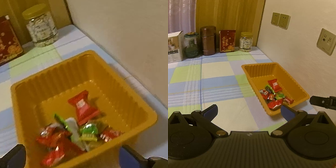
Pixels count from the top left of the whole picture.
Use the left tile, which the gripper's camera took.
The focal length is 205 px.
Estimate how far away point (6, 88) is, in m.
0.59
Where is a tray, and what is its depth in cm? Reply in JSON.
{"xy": [51, 72], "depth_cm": 46.6}
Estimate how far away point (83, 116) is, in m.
0.39
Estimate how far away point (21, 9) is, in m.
0.70
